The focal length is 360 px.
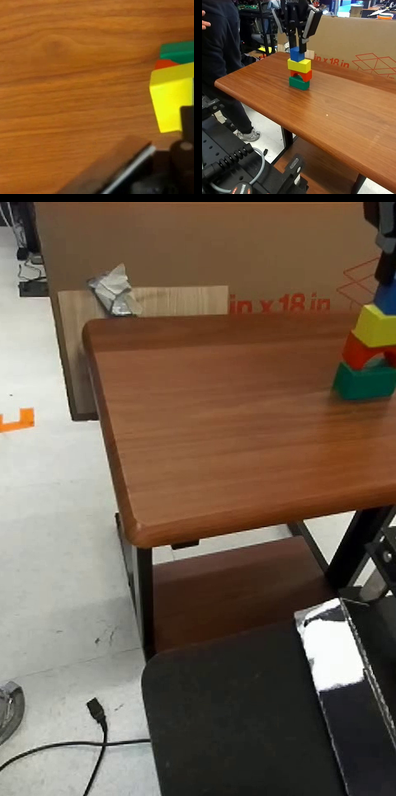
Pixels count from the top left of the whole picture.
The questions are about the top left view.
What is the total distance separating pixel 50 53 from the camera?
0.933 feet

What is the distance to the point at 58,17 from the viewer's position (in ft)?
0.90

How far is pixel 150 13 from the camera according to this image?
25.6cm

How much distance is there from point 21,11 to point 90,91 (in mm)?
77

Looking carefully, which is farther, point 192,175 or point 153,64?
point 153,64

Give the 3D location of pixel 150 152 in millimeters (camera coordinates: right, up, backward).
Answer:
(18, -19, -121)

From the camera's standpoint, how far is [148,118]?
287 millimetres

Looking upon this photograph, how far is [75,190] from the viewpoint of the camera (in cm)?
10.5

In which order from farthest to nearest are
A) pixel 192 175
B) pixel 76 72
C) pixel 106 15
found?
pixel 76 72, pixel 106 15, pixel 192 175

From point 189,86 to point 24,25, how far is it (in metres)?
0.15

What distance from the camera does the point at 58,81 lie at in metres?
0.29

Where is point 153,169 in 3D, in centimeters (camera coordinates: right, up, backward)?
(1.9, -2.4, -11.9)

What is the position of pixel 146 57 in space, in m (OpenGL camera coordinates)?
(0.037, 0.030, -0.268)

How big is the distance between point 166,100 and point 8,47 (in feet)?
0.49

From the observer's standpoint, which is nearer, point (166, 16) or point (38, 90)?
point (166, 16)

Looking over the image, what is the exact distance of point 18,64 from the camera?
29.4cm

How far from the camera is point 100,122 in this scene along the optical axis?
29.8 centimetres

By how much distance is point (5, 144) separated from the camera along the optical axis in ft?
1.07

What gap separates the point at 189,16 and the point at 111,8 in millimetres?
57

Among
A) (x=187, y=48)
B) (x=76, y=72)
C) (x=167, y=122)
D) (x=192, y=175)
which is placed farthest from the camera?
(x=76, y=72)

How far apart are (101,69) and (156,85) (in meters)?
0.10

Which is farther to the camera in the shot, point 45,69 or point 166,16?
point 45,69
